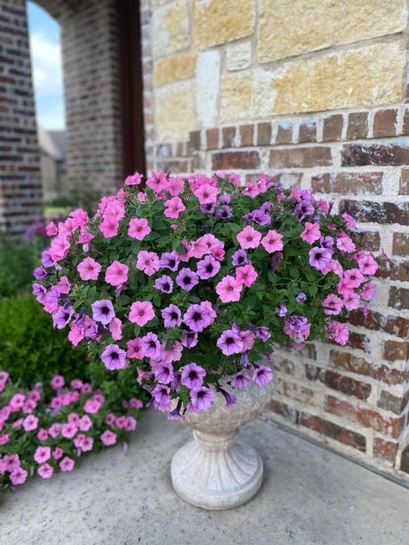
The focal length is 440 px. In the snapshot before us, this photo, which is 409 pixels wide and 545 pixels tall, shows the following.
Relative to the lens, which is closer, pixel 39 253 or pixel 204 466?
pixel 204 466

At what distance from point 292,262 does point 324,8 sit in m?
0.99

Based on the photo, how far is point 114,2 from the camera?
4.39 meters

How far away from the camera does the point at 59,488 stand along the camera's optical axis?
1655 mm

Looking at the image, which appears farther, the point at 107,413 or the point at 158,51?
the point at 158,51

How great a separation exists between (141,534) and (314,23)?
6.24 ft

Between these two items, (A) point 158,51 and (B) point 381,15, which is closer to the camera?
(B) point 381,15

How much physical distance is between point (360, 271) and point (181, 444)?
109 cm

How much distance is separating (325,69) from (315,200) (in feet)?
1.59

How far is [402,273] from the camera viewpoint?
1.52 m

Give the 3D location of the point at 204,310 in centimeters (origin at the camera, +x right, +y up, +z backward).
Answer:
(0, -10, -115)

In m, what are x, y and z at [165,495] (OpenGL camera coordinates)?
(-0.14, -0.82, -1.60)

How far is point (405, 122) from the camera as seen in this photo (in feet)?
4.70

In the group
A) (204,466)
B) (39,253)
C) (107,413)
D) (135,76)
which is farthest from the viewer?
(135,76)

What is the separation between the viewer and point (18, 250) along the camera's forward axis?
331cm

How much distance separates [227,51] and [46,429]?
1830 millimetres

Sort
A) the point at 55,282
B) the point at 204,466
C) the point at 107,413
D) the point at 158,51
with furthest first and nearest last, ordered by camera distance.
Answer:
the point at 158,51, the point at 107,413, the point at 204,466, the point at 55,282

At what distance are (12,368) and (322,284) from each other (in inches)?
61.5

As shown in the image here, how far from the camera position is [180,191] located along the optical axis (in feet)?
4.58

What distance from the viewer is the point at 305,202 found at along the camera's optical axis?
4.70 ft

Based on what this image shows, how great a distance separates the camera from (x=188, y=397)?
1.17m

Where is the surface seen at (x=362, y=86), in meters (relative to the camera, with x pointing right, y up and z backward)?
(0.56, 0.65, -1.53)

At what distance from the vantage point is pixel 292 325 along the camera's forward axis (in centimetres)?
125
